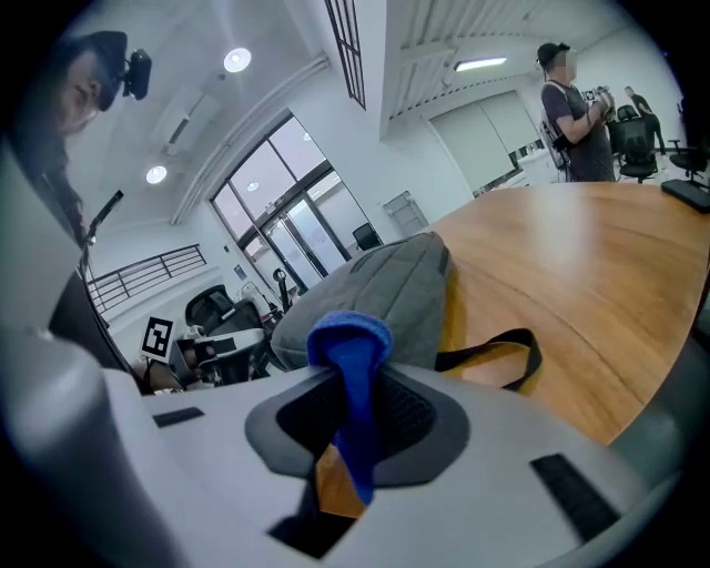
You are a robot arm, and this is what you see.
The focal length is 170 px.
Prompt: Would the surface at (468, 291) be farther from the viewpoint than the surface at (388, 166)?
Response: no

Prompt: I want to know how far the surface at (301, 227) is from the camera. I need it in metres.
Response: 4.23 m

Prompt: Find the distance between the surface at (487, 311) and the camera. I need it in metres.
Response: 0.21 m

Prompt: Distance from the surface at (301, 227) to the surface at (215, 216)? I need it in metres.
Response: 2.93 m

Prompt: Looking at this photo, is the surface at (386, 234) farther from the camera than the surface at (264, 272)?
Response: no

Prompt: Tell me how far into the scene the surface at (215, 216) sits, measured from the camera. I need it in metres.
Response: 4.10 m

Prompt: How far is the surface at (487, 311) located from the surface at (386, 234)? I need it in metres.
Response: 3.74 m

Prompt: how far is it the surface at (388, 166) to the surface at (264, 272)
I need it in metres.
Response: 4.44 m

